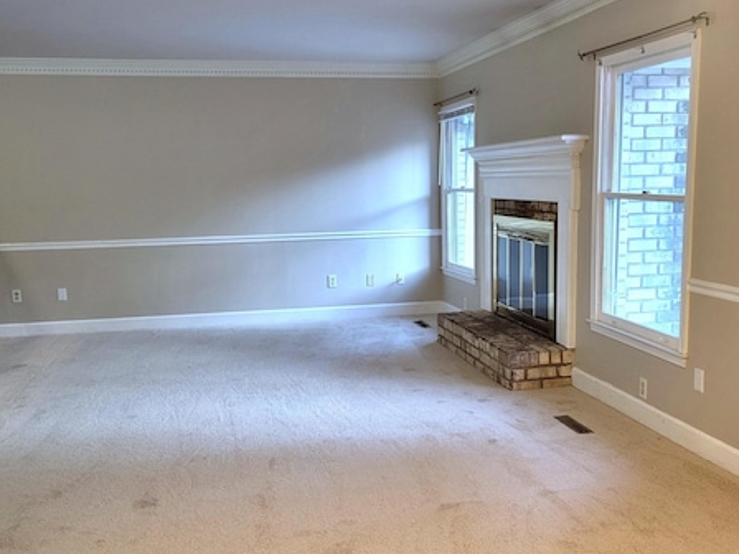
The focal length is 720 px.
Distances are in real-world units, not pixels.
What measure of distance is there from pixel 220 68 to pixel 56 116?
5.04ft

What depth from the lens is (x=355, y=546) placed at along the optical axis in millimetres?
2688

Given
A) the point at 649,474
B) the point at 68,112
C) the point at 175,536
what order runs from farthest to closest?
the point at 68,112
the point at 649,474
the point at 175,536

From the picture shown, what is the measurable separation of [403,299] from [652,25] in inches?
163

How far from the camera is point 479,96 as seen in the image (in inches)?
240

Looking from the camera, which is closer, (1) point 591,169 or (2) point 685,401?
(2) point 685,401

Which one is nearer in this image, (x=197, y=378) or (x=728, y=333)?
(x=728, y=333)

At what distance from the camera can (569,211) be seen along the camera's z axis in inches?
180

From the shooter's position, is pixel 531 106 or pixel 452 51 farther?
pixel 452 51

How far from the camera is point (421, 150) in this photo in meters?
7.26

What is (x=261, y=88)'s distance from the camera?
6.86 m

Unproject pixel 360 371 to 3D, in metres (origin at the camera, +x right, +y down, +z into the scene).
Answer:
(-0.07, 0.68, 5.17)

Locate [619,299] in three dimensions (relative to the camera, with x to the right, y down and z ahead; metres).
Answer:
(1.47, 0.13, 4.25)

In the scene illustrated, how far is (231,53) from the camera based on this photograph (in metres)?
6.32

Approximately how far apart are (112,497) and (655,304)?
293 centimetres

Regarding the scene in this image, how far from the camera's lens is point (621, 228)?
422 centimetres

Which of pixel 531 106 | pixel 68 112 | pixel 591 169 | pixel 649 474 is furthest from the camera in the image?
pixel 68 112

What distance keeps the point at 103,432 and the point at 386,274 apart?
3842 mm

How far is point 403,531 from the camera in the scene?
9.17 feet

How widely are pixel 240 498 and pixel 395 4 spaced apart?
3193mm

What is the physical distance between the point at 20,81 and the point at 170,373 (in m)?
3.18

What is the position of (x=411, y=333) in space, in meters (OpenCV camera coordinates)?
(0.37, 0.51, 6.43)

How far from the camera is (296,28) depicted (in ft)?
17.5
